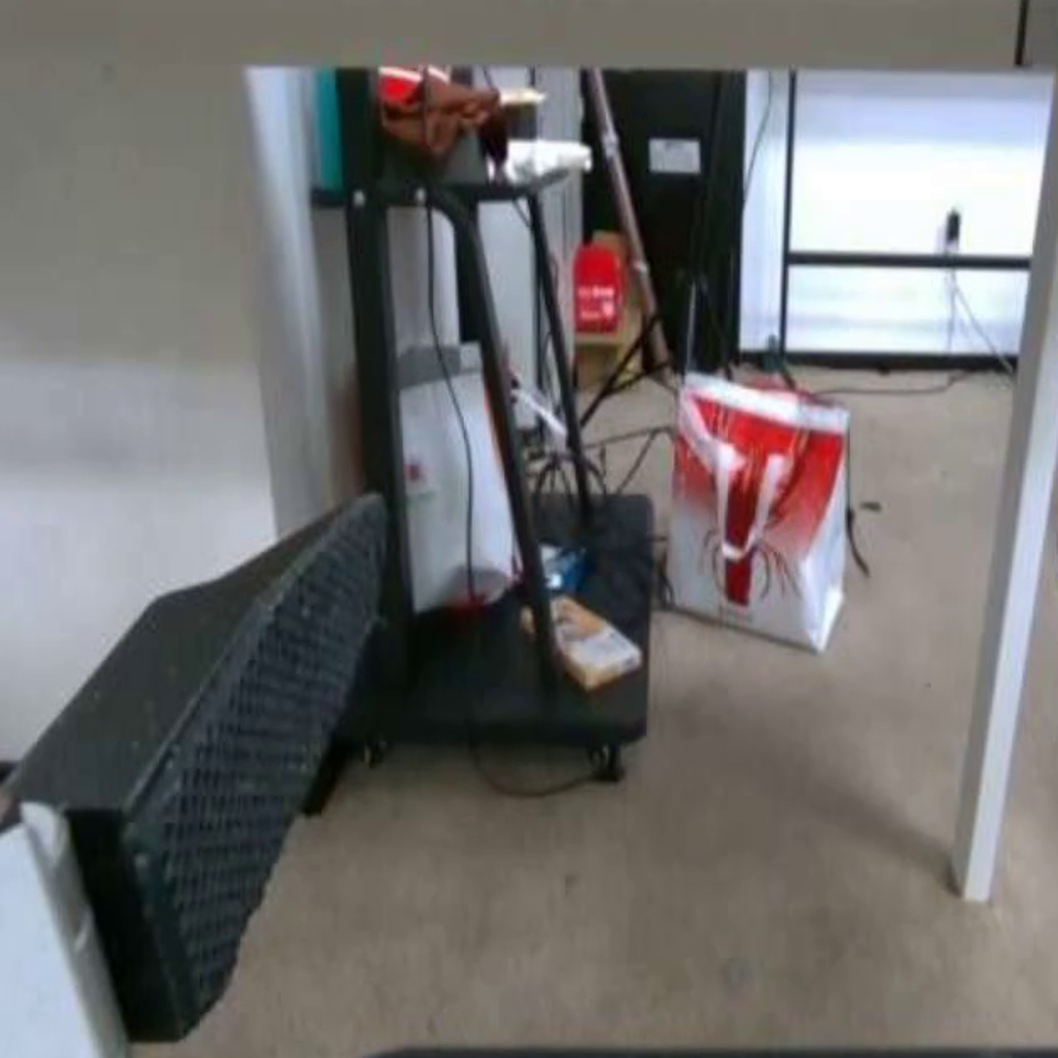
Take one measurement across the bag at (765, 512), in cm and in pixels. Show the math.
Physical size: about 28.8 cm
Edges: (672, 506), (843, 518)
Apparent size = sqrt((843 - 672)^2 + (518 - 506)^2) = 171 px
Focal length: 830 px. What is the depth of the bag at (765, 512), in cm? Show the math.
Distance = focal length * physical size / apparent size = 830 * 28.8 / 171 = 139.8 cm
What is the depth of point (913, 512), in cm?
188.8
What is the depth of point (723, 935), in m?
0.892
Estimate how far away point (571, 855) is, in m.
0.986
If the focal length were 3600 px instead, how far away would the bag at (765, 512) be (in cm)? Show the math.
Distance = focal length * physical size / apparent size = 3600 * 28.8 / 171 = 606.3 cm
